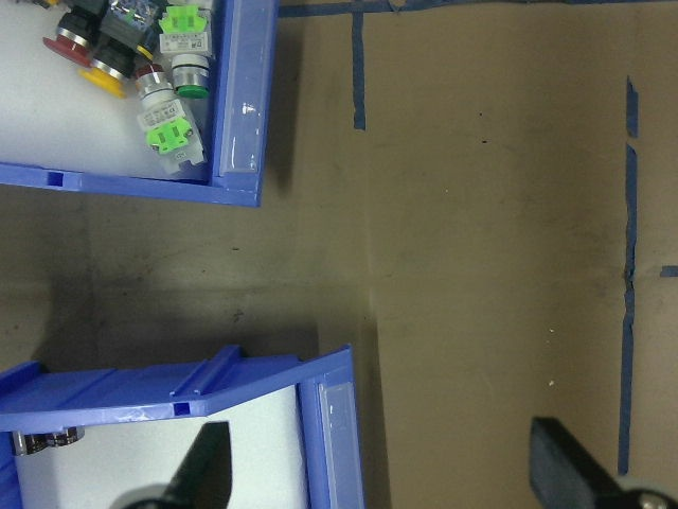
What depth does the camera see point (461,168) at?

Approximately 0.434 m

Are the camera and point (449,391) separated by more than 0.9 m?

No

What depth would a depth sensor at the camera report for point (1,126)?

Approximately 0.417 m

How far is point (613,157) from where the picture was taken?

Approximately 0.431 m

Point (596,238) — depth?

Approximately 0.437 m

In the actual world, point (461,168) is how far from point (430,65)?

Approximately 0.093 m

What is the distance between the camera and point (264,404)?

Approximately 0.437 m

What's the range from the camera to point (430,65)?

Approximately 0.426 m

